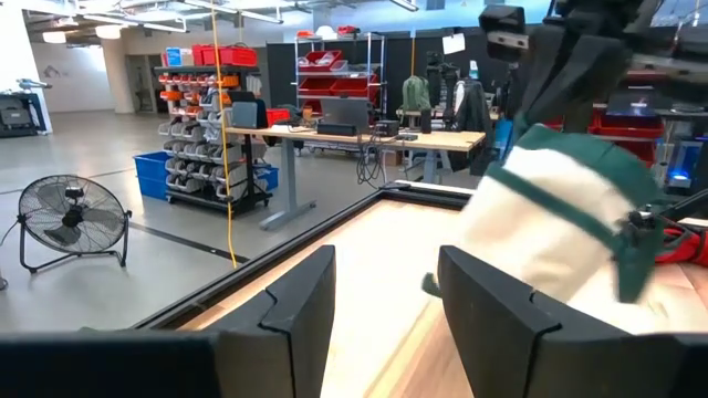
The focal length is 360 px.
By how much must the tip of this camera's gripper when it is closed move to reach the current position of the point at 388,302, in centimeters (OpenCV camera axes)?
(2.9, 10.3, 32.9)

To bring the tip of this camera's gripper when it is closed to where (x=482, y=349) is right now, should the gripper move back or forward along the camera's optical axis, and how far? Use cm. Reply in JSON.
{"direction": "back", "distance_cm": 3.2}

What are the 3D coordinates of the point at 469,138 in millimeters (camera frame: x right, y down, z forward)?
(713, -404, 2264)

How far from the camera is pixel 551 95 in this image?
0.273 meters

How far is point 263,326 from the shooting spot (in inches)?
2.41

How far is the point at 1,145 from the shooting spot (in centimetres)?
505.6

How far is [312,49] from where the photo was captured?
4.621 meters

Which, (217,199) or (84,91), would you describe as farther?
(84,91)

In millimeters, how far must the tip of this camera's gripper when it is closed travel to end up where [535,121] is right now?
228

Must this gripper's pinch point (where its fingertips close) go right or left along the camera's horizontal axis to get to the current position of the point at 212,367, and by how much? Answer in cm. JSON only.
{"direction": "left", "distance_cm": 2.5}

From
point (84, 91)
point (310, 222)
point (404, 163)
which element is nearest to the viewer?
point (310, 222)

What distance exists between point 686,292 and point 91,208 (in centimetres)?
270.0

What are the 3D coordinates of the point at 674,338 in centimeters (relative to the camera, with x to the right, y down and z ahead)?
(3.2, 1.4, 3.5)

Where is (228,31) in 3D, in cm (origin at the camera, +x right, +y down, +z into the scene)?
(-187.3, -249.3, 518.2)

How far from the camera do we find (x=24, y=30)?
4995 mm

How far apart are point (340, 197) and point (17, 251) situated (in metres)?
2.496

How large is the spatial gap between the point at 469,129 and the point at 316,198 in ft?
5.394

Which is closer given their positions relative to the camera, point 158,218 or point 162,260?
point 162,260

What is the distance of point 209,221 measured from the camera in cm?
298.7

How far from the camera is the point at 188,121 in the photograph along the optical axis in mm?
3056

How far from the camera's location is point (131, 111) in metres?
5.673

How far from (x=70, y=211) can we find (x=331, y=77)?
312.4cm

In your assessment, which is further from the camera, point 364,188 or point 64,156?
point 64,156

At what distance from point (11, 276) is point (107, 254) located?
1.578 feet

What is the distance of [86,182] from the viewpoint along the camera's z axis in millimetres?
2170

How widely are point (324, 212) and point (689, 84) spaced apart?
3.018 meters

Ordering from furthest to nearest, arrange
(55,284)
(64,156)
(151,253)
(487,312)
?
(64,156) > (151,253) > (55,284) > (487,312)
